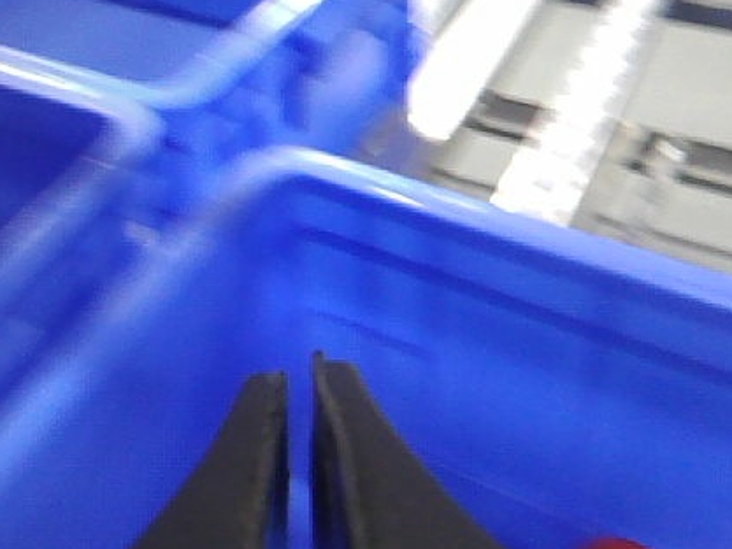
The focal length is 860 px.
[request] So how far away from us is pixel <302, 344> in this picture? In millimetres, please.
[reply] Somewhere near 397mm.
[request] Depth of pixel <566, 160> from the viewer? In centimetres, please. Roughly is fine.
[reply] About 60cm from the camera.
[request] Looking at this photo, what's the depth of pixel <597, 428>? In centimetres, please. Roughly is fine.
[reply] It's 35cm away.
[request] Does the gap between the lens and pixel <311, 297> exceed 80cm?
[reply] no
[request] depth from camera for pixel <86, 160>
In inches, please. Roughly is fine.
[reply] Pixel <86, 160> sits about 15in away.
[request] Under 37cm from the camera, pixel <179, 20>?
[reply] no
